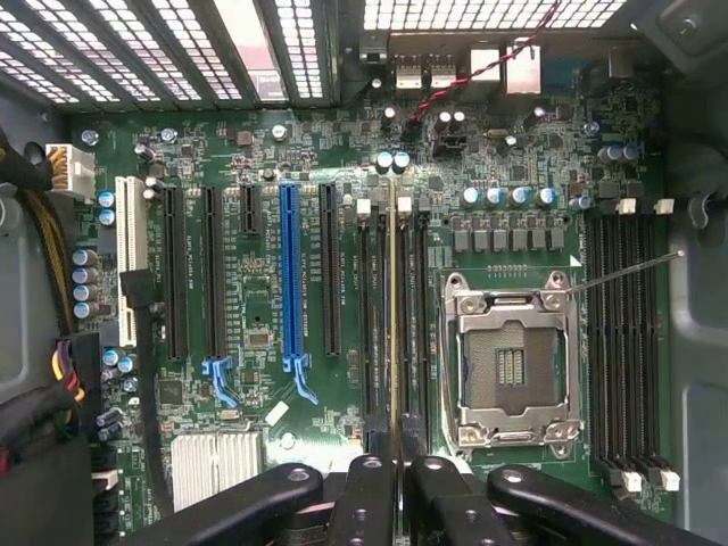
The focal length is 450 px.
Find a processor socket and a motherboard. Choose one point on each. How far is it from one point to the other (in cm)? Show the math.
Processor socket: pixel (514, 340), depth ≈ 24.3 cm
Motherboard: pixel (362, 264), depth ≈ 24.2 cm
Offset in the image plane ≈ 9.3 cm
Depth offset = 24.3 - 24.2 = 0.1 cm
Distance = sqrt(offset in the image plane^2 + depth offset^2) = sqrt(9.3^2 + 0.1^2) = 9.3 cm
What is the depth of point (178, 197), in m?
0.236
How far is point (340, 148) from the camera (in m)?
0.244
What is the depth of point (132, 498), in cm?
23.9
